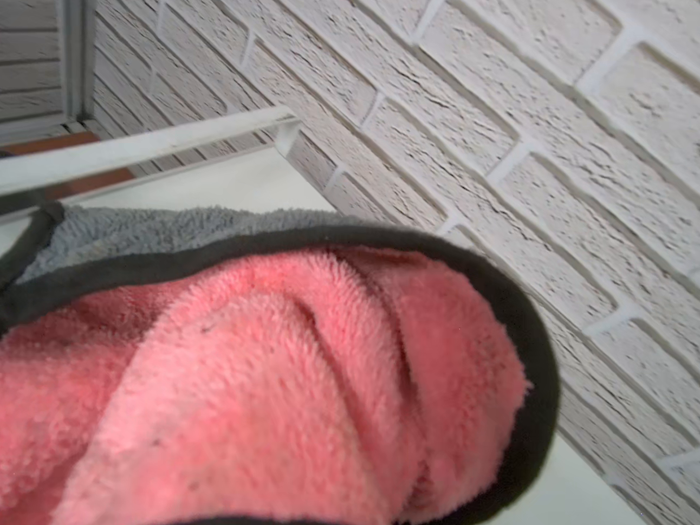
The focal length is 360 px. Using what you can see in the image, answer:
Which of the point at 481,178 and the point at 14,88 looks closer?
the point at 481,178

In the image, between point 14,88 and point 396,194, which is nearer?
point 396,194

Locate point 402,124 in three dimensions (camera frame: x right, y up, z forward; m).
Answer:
(0.052, 0.131, 0.386)

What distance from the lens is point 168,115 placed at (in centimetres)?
50.4

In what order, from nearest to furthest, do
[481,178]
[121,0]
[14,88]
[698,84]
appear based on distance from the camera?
[698,84]
[481,178]
[121,0]
[14,88]

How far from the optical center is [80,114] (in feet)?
1.880

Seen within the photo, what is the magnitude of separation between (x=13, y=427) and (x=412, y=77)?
378mm

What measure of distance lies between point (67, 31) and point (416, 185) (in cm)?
52.8

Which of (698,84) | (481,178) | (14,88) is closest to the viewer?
(698,84)

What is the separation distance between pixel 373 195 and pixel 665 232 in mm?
266

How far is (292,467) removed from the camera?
6.6 centimetres

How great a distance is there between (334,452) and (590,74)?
1.158 feet

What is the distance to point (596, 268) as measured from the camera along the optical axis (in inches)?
14.32

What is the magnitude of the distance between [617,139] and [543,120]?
58mm

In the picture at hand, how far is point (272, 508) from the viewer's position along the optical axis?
60 millimetres

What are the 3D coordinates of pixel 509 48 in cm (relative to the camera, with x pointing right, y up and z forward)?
(13.4, 16.8, 32.5)

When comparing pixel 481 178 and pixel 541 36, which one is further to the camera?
pixel 481 178

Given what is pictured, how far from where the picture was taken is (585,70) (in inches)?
12.18

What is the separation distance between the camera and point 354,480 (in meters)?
0.069

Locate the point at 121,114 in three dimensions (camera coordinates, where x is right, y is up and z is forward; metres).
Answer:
(-0.353, 0.213, 0.548)

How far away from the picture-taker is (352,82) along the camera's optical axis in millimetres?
387

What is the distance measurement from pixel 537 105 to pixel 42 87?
717 mm

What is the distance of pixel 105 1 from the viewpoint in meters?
0.479
